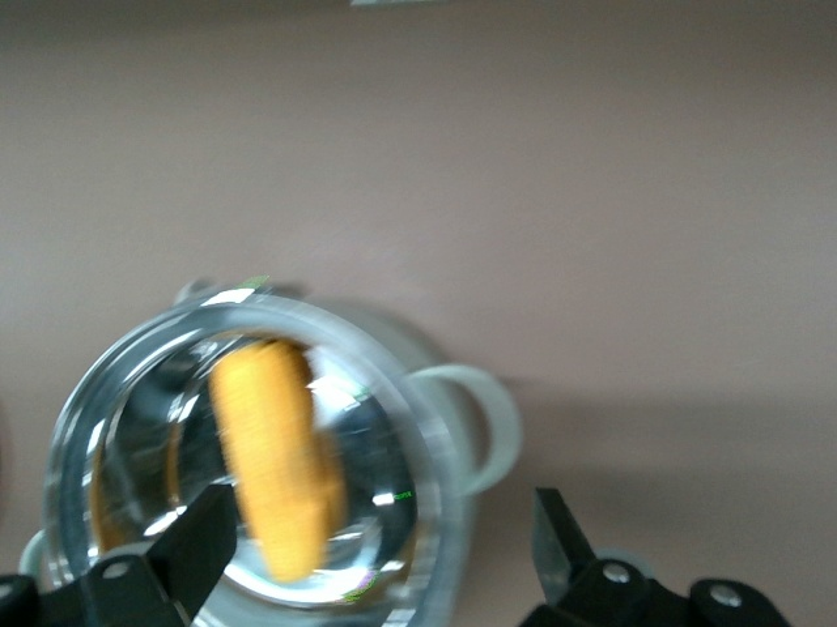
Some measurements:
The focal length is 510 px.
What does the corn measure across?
60 mm.
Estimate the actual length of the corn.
143 mm.
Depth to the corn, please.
297 mm.
